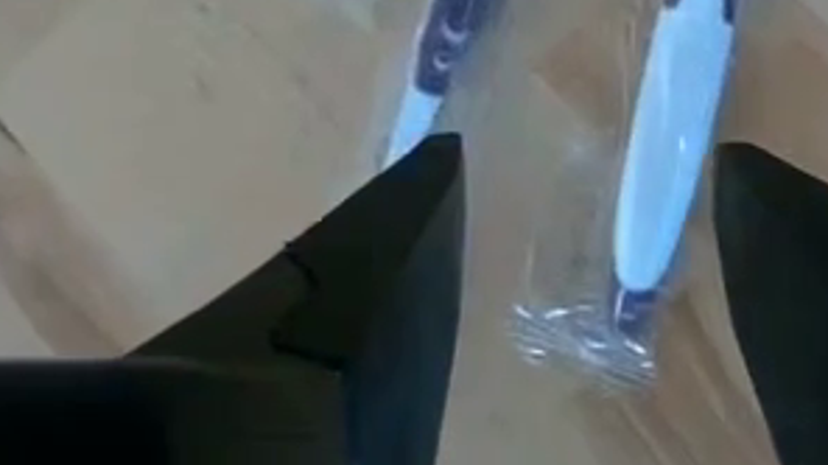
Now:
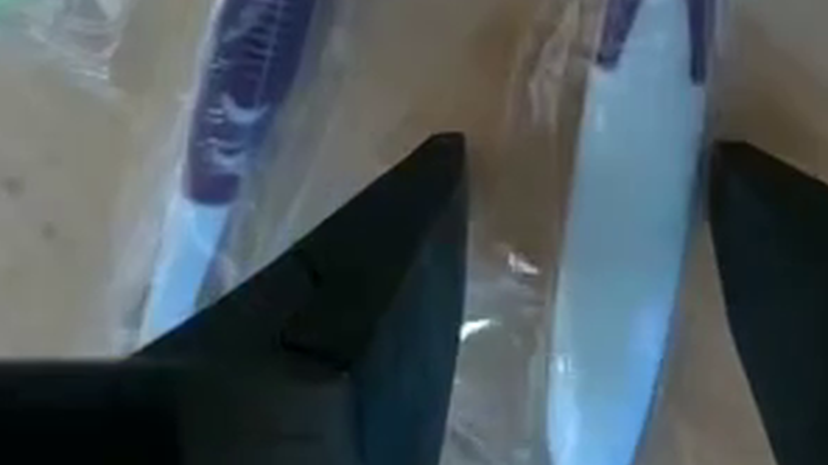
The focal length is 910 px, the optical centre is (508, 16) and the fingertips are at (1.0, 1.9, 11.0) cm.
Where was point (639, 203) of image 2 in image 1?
[685, 96]
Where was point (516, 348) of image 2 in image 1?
[595, 196]
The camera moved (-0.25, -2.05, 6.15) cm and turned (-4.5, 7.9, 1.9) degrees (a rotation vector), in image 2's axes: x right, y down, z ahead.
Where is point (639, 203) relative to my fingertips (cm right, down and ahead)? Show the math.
In image 1: (685, 96)
Lens distortion: small
With the camera's turn undone = (685, 96) rotated by (4.5, -7.9, -1.9) degrees = (558, 20)
Shift in y = 20 - 203 = -183 px
Pixels from centre = 20 - 16 = 4 px
Depth = (focal length × move down - pixels from centre × move ahead) / shift = (910 × (-2.05) - 4 × 6.15) / (-183) = (-1865.5 - 24.6) / (-183) = -1890.1 / (-183) = 10.3 cm
Right of the camera = (x - centre x) × depth / focal length = (639 - 508) × 10.3 / 910 = 1.5 cm
Down from the camera = (y - centre y) × depth / focal length = (203 - 16) × 10.3 / 910 = 2.1 cm
From the fingertips = (right, down, depth) - fingertips = (1.5, 2.1, 10.3) - (1.0, 1.9, 11.0) = (0.5, 0.2, -0.7) cm
Is that point where the fingertips would close? yes
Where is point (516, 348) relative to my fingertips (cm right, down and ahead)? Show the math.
In image 1: (595, 196)
Lens distortion: small
With the camera's turn undone = (595, 196) rotated by (4.5, -7.9, -1.9) degrees = (474, 121)
Shift in y = 121 - 348 = -227 px
Pixels from centre = 121 - 16 = 105 px
Depth = (focal length × move down - pixels from centre × move ahead) / shift = (910 × (-2.05) - 105 × 6.15) / (-227) = (-1865.5 - 645.75) / (-227) = -2511.25 / (-227) = 11.1 cm
Right of the camera = (x - centre x) × depth / focal length = (516 - 508) × 11.1 / 910 = 0.1 cm
Down from the camera = (y - centre y) × depth / focal length = (348 - 16) × 11.1 / 910 = 4.0 cm
From the fingertips = (right, down, depth) - fingertips = (0.1, 4.0, 11.1) - (1.0, 1.9, 11.0) = (-0.9, 2.1, 0.1) cm
Is that point where the fingertips would close? no
